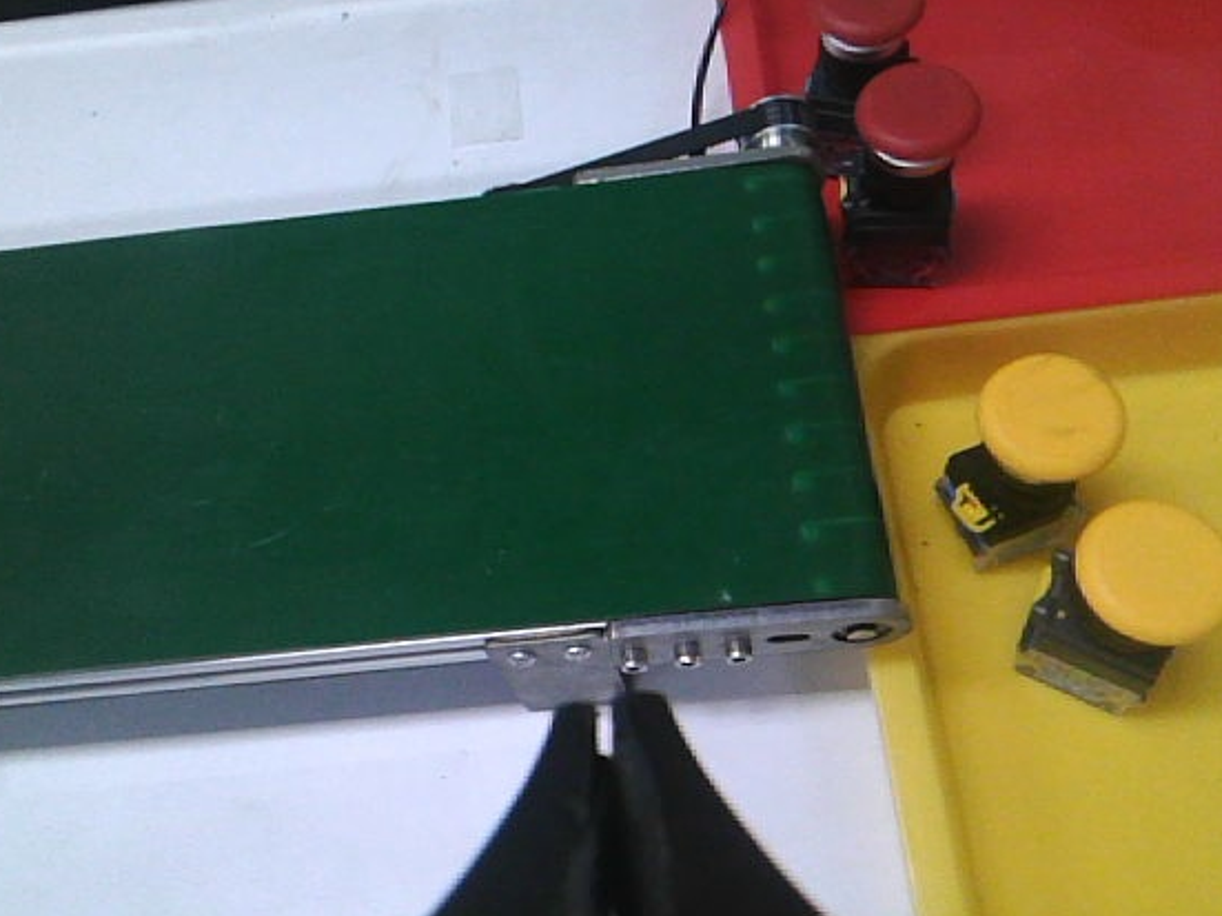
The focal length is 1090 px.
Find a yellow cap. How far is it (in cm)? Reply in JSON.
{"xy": [1156, 573], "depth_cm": 27.1}
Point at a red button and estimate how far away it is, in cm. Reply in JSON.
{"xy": [914, 114], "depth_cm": 33.7}
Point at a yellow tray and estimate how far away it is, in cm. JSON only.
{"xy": [1118, 866], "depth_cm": 31.3}
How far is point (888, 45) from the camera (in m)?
0.36
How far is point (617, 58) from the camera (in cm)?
46.9
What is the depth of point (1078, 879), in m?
0.31
